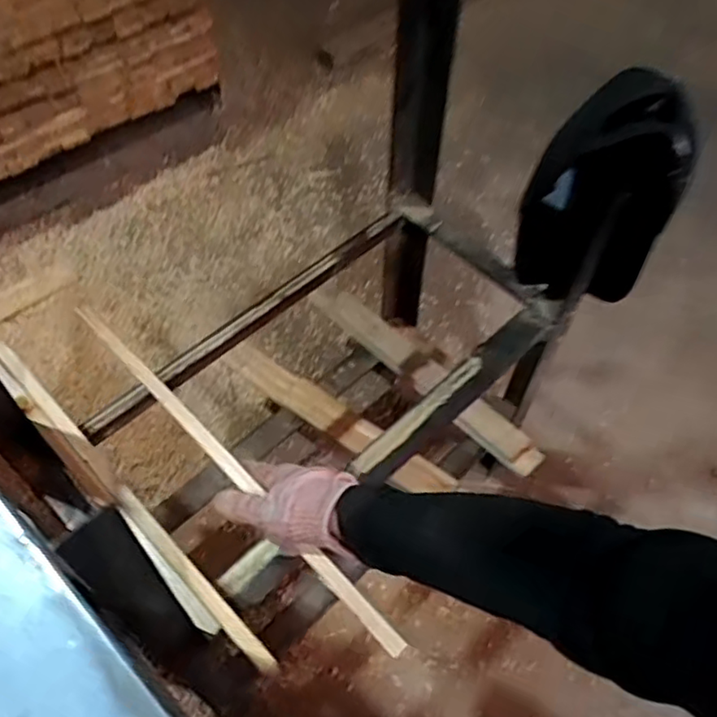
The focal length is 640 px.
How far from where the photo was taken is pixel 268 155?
5.984 feet

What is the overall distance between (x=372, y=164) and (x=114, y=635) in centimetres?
155.6

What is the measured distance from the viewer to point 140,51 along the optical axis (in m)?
1.473

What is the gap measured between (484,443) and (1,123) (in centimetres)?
117.2

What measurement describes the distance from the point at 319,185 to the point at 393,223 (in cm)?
79.3

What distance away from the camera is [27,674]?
0.368 metres

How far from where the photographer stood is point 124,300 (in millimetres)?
1397

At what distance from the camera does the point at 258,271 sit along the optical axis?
1.528m

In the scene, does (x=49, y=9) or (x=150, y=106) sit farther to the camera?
(x=150, y=106)

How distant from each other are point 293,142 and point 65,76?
25.45 inches

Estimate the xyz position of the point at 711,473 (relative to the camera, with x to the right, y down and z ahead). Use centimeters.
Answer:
(68.9, 22.4, 124.5)

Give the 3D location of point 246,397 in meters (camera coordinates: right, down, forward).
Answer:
(-0.230, 0.080, 1.317)

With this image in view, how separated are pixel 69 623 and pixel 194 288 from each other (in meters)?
1.161

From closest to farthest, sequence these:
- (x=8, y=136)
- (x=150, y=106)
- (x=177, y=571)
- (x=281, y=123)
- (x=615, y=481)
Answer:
(x=177, y=571) < (x=615, y=481) < (x=8, y=136) < (x=150, y=106) < (x=281, y=123)

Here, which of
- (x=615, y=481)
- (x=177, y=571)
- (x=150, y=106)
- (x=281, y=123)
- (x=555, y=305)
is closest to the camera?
(x=177, y=571)

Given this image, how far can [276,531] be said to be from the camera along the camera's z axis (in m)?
0.543

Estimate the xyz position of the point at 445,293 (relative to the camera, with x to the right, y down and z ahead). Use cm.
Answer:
(21.8, -16.3, 160.6)

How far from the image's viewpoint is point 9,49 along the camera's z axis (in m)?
1.260

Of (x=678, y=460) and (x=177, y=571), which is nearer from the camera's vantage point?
(x=177, y=571)

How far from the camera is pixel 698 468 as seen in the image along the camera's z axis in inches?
49.42

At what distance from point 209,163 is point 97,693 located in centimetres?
154.7

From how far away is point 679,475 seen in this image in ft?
4.104

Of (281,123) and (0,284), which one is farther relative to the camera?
(281,123)
